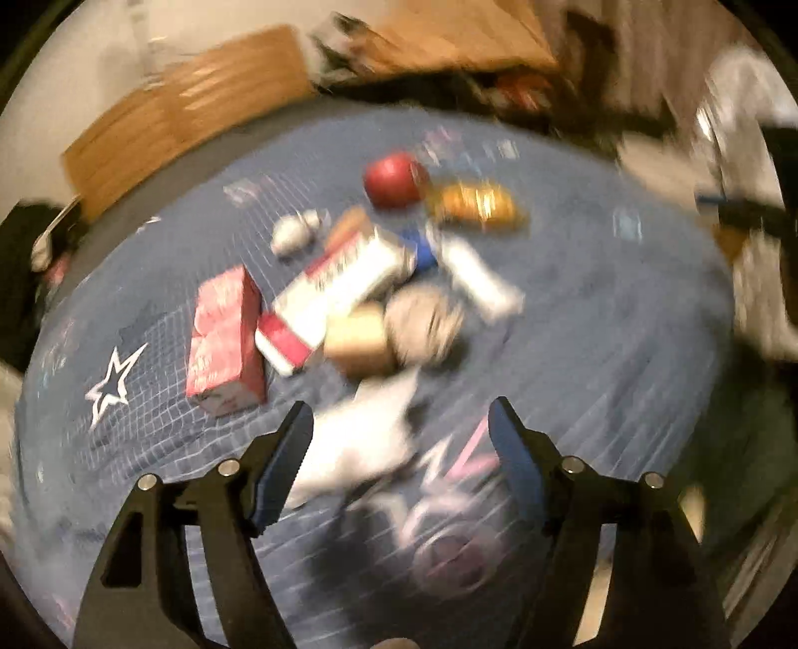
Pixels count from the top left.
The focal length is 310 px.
Suppose the wrist-camera picture is spun 180 degrees. Of the golden wrapper or the grey crumpled wad, which ends up closer to the image's top?
The grey crumpled wad.
A curtain drawn sideways across the camera's view hides the white strip sooner than the tan block at column 357, row 340. Was it drawn from the left or right?
Right.
If this shot were displayed mirrored, like a selfie preview, is the white strip on the left or right of the tan block at column 357, row 340?
Left.
Is the horizontal gap from the red carton at column 225, row 340 to the left edge bigger than half the image width?
No.
Suppose a lens blur is added that grows stronger with distance from the camera. Which of the tan block at column 357, row 340 or the golden wrapper would be more blurred?
The golden wrapper.
Relative to the tan block at column 357, row 340, does the golden wrapper belong to the foreground or the background of the shot?
The background.
